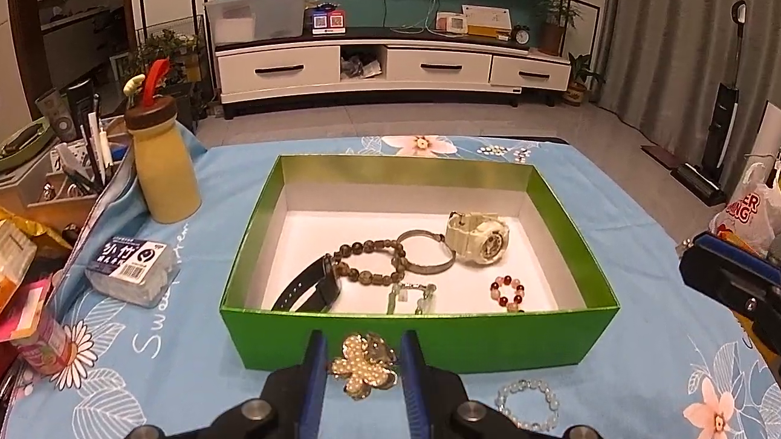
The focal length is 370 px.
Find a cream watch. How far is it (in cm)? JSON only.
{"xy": [477, 237], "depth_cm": 33.0}
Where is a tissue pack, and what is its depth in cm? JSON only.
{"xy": [133, 270], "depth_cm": 29.5}
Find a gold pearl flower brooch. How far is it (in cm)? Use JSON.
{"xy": [362, 367], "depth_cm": 11.6}
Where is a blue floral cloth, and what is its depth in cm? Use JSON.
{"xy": [150, 395], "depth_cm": 23.7}
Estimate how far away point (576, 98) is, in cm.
215.6
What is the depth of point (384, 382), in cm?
11.8
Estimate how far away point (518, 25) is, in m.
1.881
